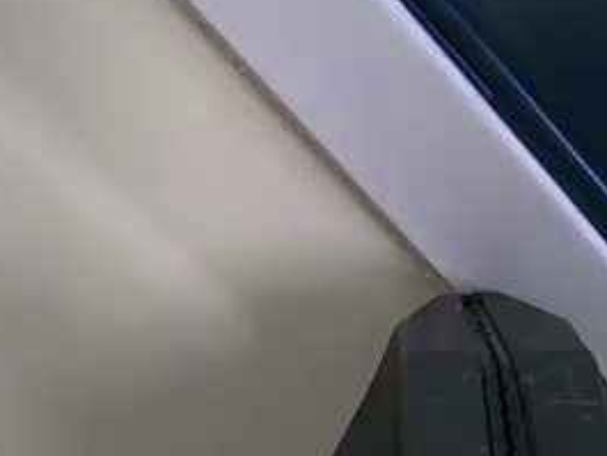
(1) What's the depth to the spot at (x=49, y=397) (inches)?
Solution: It's roughly 3in from the lens.
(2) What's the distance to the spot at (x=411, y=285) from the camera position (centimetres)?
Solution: Estimated at 10cm.
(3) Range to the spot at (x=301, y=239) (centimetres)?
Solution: I'd say 10cm.
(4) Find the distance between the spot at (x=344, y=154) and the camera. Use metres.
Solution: It's 0.10m away.
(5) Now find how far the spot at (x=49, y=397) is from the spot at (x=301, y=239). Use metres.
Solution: Approximately 0.03m.
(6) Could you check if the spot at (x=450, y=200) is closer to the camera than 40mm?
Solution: no
